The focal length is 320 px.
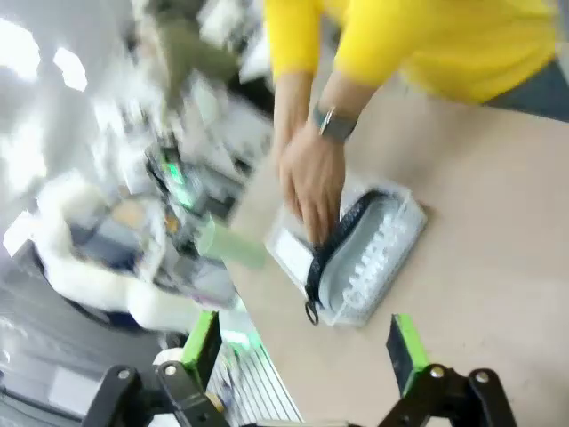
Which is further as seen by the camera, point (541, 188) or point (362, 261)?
point (362, 261)

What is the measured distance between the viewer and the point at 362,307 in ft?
1.280

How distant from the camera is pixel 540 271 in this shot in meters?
0.238

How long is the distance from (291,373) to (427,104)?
0.473 m

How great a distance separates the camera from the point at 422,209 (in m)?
0.387

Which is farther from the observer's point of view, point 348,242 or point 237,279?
point 237,279

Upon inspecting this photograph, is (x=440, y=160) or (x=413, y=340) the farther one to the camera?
(x=440, y=160)

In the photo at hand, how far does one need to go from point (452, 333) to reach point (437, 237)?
0.378ft

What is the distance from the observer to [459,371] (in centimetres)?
28.1

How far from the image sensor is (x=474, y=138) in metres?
0.343

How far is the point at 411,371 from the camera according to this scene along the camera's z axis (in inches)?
3.84

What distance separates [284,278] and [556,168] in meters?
0.481

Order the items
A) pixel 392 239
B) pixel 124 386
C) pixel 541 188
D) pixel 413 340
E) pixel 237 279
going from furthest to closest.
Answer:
1. pixel 237 279
2. pixel 392 239
3. pixel 541 188
4. pixel 413 340
5. pixel 124 386

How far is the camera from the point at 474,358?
27.0 centimetres

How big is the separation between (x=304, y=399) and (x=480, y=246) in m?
0.340

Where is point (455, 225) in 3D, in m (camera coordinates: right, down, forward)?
(0.207, 0.002, 0.340)

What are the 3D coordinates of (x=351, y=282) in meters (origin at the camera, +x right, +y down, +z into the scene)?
(0.087, 0.070, 0.374)

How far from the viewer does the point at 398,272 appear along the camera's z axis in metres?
0.392

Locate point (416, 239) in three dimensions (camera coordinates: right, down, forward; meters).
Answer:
(0.174, 0.020, 0.383)

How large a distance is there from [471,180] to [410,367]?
1.040 ft

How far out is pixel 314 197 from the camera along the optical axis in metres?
0.394

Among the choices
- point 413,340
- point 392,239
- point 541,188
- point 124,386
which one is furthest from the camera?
point 392,239

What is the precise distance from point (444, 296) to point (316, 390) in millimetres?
238
